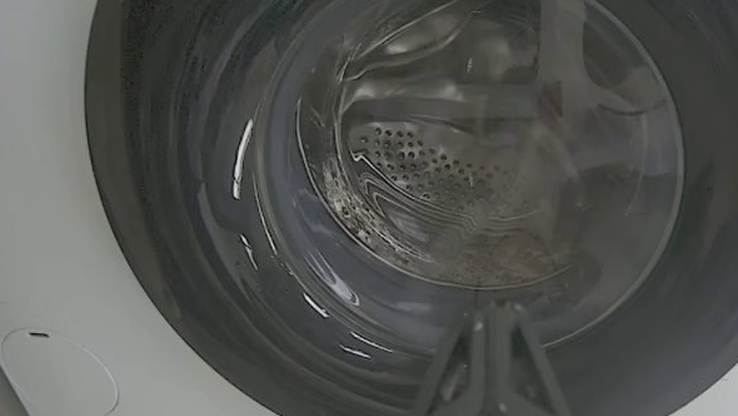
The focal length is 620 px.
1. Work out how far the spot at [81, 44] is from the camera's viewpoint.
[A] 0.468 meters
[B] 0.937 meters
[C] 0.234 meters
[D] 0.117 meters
A
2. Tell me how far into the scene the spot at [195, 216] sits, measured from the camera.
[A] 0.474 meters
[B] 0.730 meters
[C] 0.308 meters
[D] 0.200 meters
A
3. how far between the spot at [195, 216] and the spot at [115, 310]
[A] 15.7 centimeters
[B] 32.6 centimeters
A
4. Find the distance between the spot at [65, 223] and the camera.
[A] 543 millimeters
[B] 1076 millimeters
A
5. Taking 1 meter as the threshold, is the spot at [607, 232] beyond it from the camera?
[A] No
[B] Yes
A
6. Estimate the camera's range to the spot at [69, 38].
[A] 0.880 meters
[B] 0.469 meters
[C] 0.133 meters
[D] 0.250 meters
B
